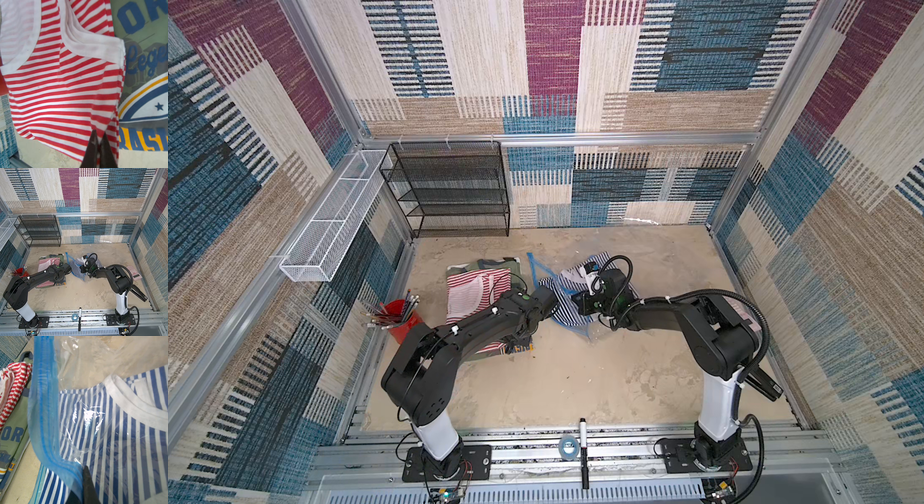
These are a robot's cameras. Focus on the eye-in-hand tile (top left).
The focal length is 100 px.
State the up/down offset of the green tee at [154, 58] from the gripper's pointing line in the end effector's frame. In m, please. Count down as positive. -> -0.058
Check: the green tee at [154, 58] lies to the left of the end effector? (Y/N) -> N.
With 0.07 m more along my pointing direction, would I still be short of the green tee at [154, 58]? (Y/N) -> N.
